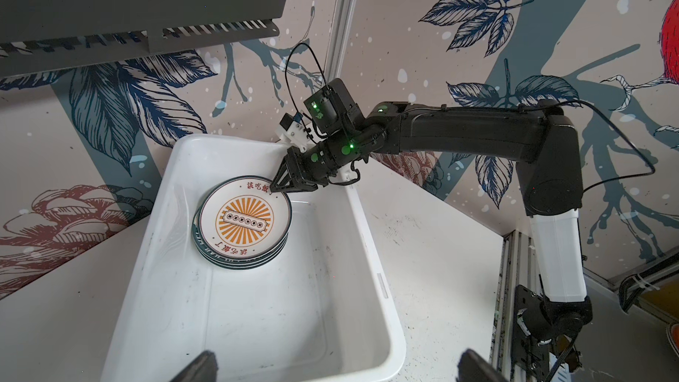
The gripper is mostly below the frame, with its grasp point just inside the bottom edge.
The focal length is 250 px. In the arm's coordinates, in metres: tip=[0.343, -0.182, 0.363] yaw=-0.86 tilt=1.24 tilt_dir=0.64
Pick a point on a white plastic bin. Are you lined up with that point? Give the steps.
White plastic bin: pixel (297, 322)
Going straight down, the gripper lands: below the picture
Error right in the picture ≈ 0.005 m
Error up in the picture ≈ 0.155 m
Picture right, in the arm's axes = (cos(yaw), sin(yaw)) = (cos(-0.86), sin(-0.86)) = (0.652, -0.758)
Picture up, in the arm's axes = (-sin(yaw), cos(yaw)) = (0.758, 0.652)
Move = error right * picture right + error up * picture up = 0.005 * (0.652, -0.758) + 0.155 * (0.758, 0.652) = (0.121, 0.097) m
Goal = tip + move = (0.343, -0.182) + (0.121, 0.097) = (0.464, -0.085) m
Distance to move = sqrt(0.121^2 + 0.097^2) = 0.155 m
Lined up (within 0.02 m)? 0.155 >= 0.02, so no
